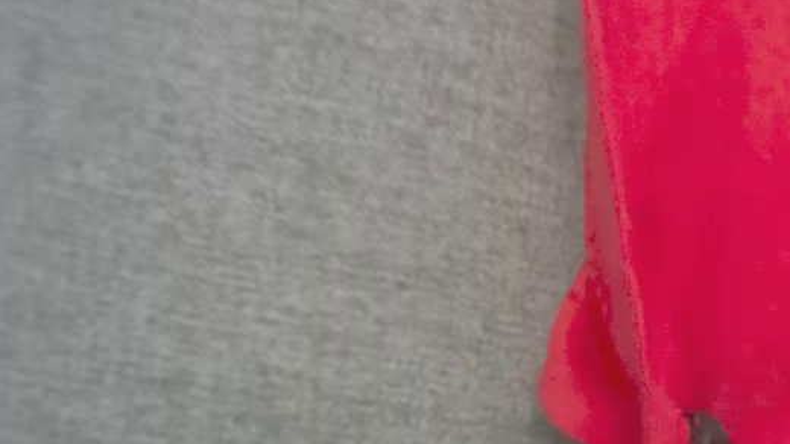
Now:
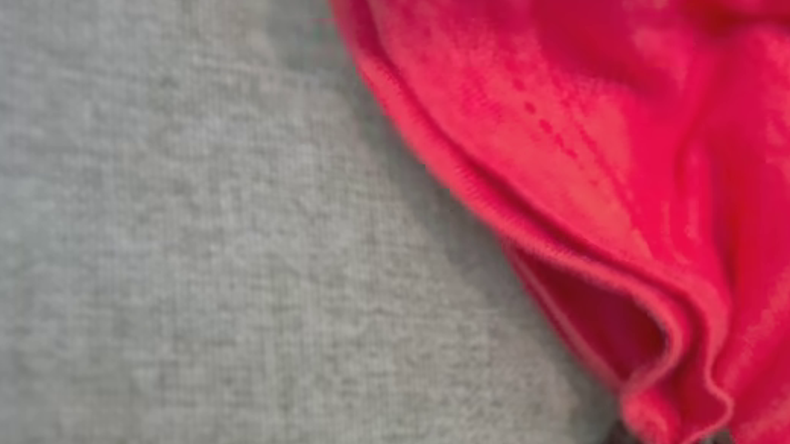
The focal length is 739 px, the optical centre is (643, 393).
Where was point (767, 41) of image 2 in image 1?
out of view
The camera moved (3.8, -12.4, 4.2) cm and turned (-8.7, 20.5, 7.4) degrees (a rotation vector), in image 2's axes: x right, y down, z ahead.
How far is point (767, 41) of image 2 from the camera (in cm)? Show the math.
In image 1: out of view, so can't triangulate
Depth ≈ 10.7 cm
